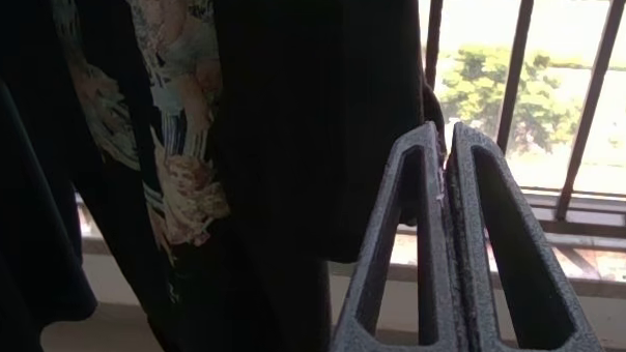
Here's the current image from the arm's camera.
How far is the spot at pixel x=117, y=332 to the spot at pixel x=573, y=221, in m?
Answer:
0.92
Estimate, in the real 3D scene, the distance from the spot at pixel x=610, y=21 to the spot at pixel x=118, y=315. (in m)
Answer:
1.09
How far is the spot at pixel x=117, y=332 from me, looking through this camera, in m?
Answer:
1.40
Camera distance of the spot at pixel x=118, y=315, in m?
Answer:
1.42
I'm trying to tell which is farther from the camera, the spot at pixel x=581, y=200 or the spot at pixel x=610, y=21.
Answer:
spot at pixel x=581, y=200
Tell me the distance from the viewpoint to the spot at pixel x=614, y=155. (in m)
Answer:
1.19
